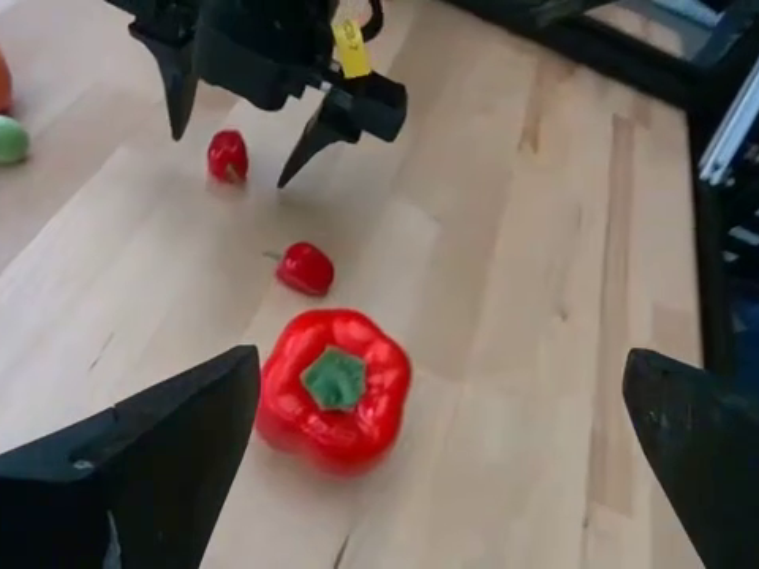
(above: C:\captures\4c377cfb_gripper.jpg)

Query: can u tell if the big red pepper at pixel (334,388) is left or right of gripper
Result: left
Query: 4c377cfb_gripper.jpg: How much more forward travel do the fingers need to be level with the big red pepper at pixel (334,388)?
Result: 104 millimetres
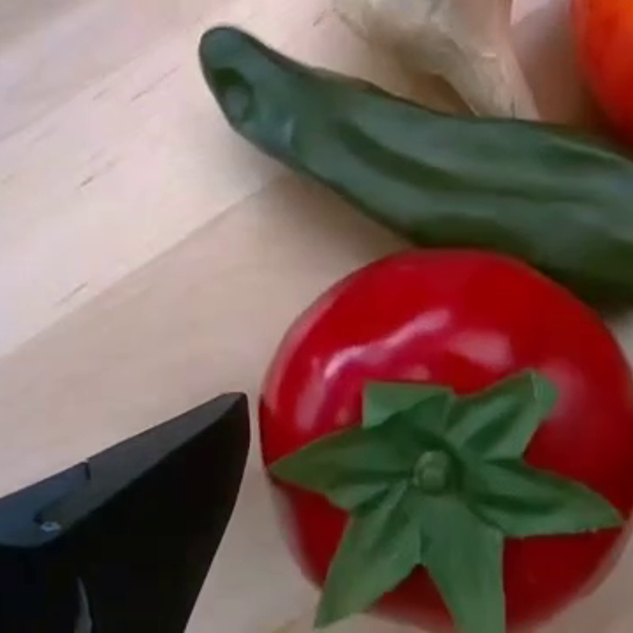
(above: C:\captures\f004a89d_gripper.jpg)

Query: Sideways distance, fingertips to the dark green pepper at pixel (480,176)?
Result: right: 8 millimetres
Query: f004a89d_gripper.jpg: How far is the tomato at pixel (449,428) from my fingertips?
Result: 29 millimetres
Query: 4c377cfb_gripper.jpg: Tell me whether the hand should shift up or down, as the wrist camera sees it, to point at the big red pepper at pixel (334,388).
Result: down
